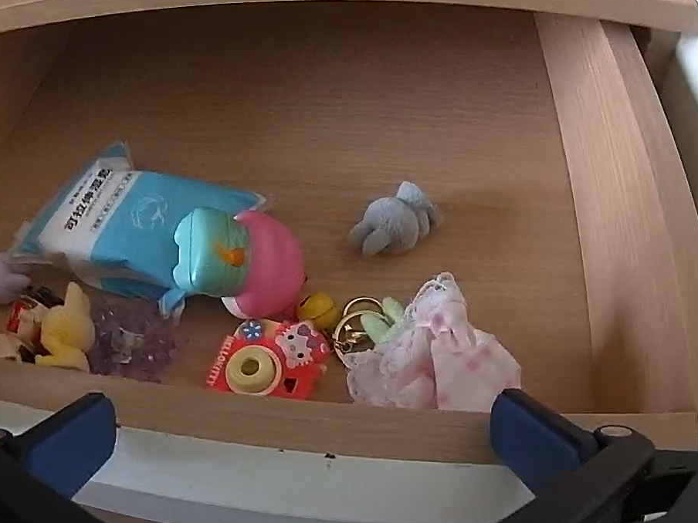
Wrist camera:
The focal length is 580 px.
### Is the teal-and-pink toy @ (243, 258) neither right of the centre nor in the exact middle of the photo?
Yes.

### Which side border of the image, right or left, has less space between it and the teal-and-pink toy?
Left.

